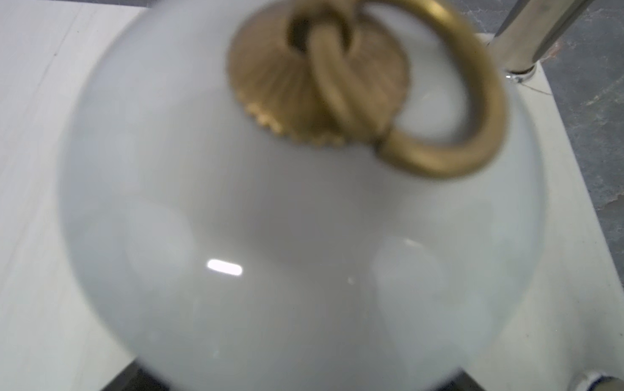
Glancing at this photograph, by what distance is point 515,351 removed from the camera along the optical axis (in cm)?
11.0

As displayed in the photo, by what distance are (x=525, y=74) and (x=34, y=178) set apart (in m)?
0.247

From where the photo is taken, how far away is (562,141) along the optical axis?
15.2 cm

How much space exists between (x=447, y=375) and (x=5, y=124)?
0.675ft

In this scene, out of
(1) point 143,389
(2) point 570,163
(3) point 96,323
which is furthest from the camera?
(2) point 570,163

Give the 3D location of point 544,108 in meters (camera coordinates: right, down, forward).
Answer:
(0.120, -0.042, 0.159)

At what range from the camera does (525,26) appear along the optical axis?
0.149 m

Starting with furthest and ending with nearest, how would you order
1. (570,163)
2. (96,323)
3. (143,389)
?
1. (570,163)
2. (96,323)
3. (143,389)

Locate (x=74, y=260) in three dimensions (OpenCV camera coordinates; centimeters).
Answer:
(-9.2, 2.3, 10.2)

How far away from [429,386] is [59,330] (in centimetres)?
12.6

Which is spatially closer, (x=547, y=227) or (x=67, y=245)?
(x=67, y=245)

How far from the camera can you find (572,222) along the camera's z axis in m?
0.133

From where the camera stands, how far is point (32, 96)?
0.433 ft

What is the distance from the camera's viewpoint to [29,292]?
3.88 inches

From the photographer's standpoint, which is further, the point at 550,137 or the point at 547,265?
the point at 550,137

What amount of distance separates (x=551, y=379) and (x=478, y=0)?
1.054 feet

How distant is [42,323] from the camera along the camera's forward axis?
9.5 cm

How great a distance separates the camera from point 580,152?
236 mm

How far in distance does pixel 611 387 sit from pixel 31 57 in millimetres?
282

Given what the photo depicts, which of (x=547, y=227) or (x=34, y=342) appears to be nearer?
(x=34, y=342)

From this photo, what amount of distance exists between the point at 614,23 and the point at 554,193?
295 millimetres

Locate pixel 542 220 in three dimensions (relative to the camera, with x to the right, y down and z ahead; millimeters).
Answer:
(99, 10, 132)

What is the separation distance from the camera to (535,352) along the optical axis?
110mm
